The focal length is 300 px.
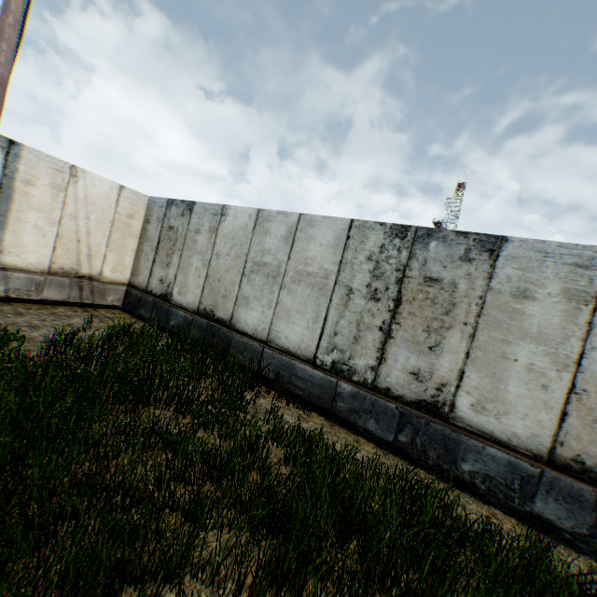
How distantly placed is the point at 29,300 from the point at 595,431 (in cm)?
1191

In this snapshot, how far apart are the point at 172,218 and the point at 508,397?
8.94 metres

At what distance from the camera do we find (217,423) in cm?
430

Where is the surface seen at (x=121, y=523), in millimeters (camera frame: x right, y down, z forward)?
(-1387, 1767, 2342)

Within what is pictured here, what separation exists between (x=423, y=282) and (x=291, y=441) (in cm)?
326

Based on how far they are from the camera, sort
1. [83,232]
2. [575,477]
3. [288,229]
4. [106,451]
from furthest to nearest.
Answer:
[83,232]
[288,229]
[575,477]
[106,451]

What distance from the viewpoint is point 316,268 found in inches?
239

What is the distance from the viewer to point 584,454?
12.4 feet

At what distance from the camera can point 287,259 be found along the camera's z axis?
647 cm

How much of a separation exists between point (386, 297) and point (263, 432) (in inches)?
118

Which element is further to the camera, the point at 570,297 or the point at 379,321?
the point at 379,321

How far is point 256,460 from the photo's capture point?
3.49m

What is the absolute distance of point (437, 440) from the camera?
4598mm

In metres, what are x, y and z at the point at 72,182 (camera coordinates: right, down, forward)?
(-5.94, -3.05, 7.84)

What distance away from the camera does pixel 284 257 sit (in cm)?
651

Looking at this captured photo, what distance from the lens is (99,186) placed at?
836cm

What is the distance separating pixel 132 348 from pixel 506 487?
6.47 metres

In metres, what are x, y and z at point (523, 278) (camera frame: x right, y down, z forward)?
(3.23, -0.29, 4.27)

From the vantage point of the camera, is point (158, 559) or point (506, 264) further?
point (506, 264)

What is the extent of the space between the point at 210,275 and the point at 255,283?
1525mm

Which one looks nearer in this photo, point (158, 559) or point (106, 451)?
point (158, 559)

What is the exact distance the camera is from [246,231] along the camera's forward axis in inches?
283

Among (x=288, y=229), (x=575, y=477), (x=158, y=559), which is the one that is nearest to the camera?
(x=158, y=559)
